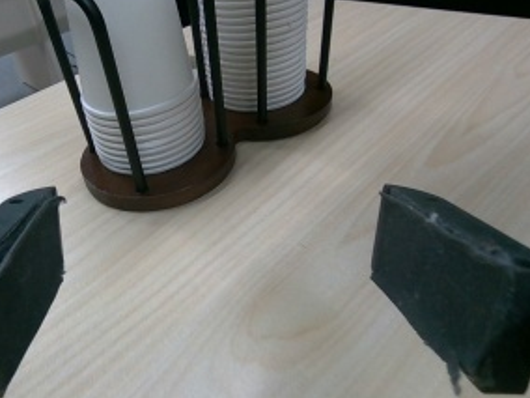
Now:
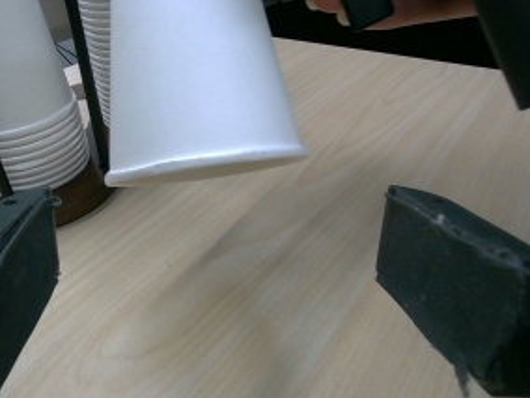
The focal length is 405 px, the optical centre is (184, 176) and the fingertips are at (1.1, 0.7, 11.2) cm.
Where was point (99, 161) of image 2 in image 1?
[217, 139]
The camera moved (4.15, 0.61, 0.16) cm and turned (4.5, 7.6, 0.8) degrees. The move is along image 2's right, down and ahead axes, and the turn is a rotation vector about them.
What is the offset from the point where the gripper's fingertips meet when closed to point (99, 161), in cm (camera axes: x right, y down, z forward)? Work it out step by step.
Match in image 1: (217, 139)
Lens distortion: small
Without the rotation = (217, 139) rotated by (-4.5, -7.6, -0.8) degrees = (163, 171)
Shift in x = 163 - 99 = 64 px
Pixels from centre = 163 - 184 = -21 px
Depth = (focal length * move right - pixels from centre * move ahead) / shift = (405 * 4.15 - (-21) * 0.16) / 64 = (1680.75 - (-3.36)) / 64 = 1684.11 / 64 = 26.3 cm
Right of the camera = (x - centre x) * depth / focal length = (99 - 184) * 26.3 / 405 = -5.5 cm
Down from the camera = (y - centre y) * depth / focal length = (161 - 176) * 26.3 / 405 = -1.0 cm
Offset = (right, down, depth) - fingertips = (-5.5, -1.0, 26.3) - (1.1, 0.7, 11.2) = (-6.6, -1.7, 15.1) cm
If I closed now, would that point be between the fingertips? no
